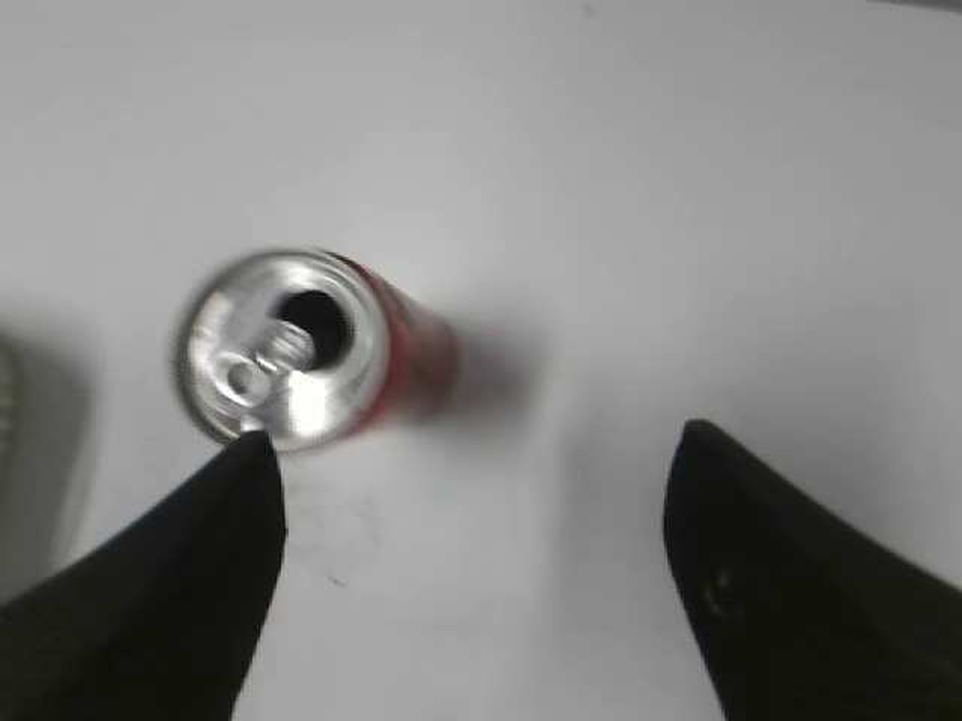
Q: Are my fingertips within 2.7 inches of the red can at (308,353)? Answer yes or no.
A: no
